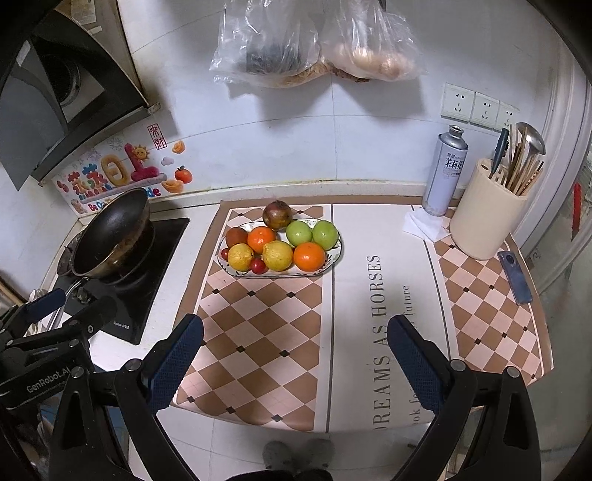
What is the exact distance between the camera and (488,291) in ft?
1.234

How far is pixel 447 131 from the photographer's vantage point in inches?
16.49

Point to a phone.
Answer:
[515,272]

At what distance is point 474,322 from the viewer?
0.346 meters

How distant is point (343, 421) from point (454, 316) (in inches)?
11.45

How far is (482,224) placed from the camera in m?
0.370

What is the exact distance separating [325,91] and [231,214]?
41.2 cm

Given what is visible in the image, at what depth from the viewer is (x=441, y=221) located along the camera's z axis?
0.510 meters

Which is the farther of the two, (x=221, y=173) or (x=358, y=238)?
(x=221, y=173)

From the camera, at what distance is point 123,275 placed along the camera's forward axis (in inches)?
18.16

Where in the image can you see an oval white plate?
(335, 255)

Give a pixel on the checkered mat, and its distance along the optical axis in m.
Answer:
(259,326), 0.418 m

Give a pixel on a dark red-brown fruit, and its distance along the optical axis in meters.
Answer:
(276, 215), 0.484 meters

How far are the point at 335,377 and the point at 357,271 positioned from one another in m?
0.222

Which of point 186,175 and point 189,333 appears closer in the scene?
point 189,333

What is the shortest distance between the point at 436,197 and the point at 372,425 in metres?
0.528

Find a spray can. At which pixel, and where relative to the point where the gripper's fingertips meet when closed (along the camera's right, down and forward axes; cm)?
[446,170], offset (35.2, -22.4, 29.5)

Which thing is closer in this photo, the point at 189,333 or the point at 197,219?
the point at 189,333

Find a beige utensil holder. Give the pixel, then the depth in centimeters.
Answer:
(485,222), 36.2 centimeters

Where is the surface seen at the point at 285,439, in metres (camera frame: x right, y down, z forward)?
(-0.043, 0.894, 0.821)

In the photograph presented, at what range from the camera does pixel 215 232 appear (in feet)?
1.942

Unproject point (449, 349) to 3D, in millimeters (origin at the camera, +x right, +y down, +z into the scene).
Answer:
(289, 183, 328)

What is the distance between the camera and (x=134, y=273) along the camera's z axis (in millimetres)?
501
